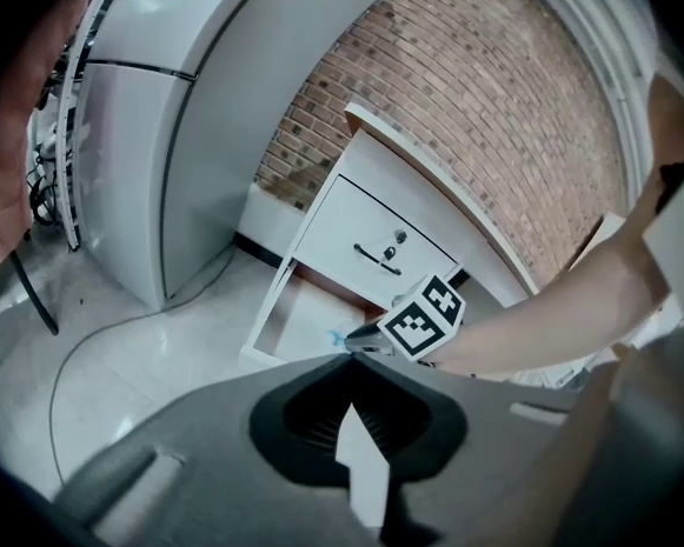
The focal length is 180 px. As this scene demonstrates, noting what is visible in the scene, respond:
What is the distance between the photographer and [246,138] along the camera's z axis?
473mm

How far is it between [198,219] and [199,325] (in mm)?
382

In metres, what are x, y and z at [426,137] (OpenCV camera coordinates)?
(0.369, -0.609, 0.621)

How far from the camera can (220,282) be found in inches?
28.86

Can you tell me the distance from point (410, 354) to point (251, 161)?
0.822 m

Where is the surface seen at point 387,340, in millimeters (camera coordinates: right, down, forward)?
(62, 92, 229)

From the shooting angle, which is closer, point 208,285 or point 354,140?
point 354,140

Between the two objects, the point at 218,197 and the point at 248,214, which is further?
the point at 248,214

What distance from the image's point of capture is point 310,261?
14.75 inches

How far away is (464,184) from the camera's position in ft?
2.331

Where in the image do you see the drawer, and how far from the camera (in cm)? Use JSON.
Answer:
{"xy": [285, 322], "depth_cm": 44.7}

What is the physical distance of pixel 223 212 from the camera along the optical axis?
2.089ft

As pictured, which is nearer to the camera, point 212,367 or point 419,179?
point 419,179

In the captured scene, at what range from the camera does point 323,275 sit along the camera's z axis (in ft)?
1.733

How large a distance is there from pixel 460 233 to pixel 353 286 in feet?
0.826

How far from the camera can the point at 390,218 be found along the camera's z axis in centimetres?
30.6

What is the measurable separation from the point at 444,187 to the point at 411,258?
0.505 feet

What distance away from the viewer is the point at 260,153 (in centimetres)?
63.5
